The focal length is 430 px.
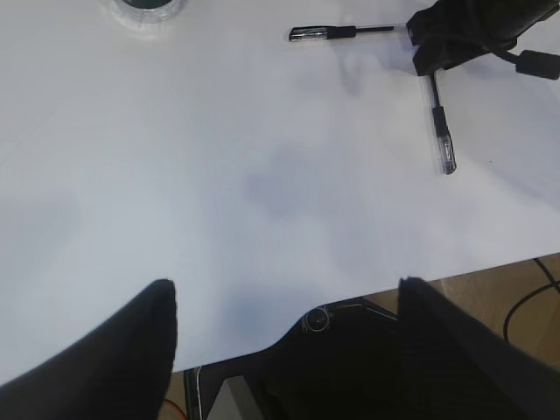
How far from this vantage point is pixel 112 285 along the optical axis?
1.100ft

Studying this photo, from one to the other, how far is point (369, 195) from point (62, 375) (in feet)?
1.143

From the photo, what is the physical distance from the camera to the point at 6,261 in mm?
322

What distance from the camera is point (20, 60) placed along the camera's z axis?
0.348m

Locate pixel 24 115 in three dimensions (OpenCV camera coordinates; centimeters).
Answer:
(-20.1, -6.4, 34.2)

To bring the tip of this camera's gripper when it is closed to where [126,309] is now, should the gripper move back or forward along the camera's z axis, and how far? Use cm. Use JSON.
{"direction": "back", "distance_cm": 2.2}

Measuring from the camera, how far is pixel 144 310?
98mm

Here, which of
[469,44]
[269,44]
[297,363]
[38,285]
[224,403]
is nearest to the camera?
[38,285]

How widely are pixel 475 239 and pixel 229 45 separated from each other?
0.970 ft

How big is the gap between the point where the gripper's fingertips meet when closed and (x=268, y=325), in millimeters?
249

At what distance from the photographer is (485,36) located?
1.108 feet

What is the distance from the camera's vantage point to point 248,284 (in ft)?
1.179

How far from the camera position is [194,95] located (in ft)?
1.234

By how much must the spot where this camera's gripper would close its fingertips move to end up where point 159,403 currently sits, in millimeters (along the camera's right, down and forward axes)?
(-32, 19, -15)

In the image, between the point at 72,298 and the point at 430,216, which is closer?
the point at 72,298

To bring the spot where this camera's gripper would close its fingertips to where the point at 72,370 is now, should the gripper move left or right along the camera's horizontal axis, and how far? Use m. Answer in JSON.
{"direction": "left", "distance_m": 0.038}

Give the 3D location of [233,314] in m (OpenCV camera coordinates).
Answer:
(-0.039, 0.097, 0.352)

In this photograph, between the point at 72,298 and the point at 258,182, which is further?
the point at 258,182

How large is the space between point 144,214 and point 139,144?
0.193 ft

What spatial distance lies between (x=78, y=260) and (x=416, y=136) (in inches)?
12.59

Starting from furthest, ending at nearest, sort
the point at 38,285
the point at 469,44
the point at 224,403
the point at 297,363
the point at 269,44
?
the point at 224,403
the point at 297,363
the point at 269,44
the point at 469,44
the point at 38,285

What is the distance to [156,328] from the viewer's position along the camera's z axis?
0.102m

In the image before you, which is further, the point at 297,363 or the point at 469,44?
the point at 297,363

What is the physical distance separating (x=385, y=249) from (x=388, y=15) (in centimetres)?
23.6

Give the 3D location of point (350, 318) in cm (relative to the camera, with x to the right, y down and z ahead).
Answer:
(15.4, 26.9, 94.9)

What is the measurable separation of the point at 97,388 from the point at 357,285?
0.328 meters

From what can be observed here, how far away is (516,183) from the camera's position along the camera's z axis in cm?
44.0
